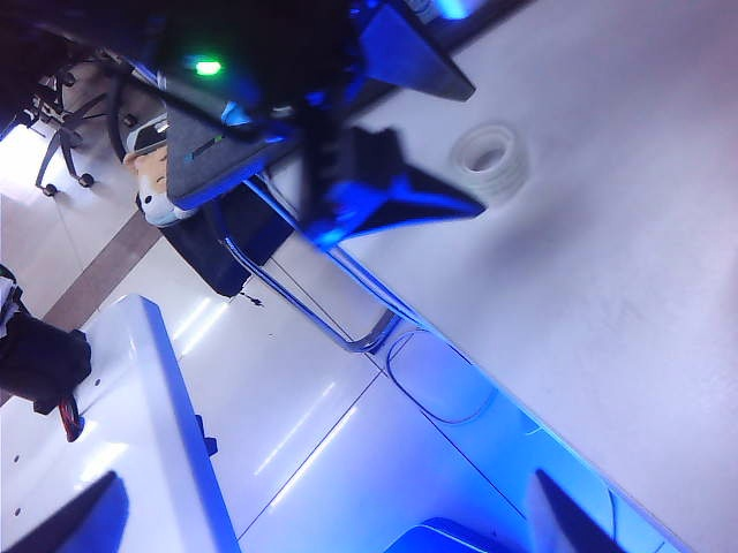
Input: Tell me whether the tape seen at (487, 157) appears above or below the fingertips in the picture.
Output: Above.
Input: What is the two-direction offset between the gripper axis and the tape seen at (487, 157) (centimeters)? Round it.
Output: Right 7 centimeters, down 3 centimeters.
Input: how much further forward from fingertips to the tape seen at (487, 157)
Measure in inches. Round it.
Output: 10 inches.
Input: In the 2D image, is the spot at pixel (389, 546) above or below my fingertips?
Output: Below.
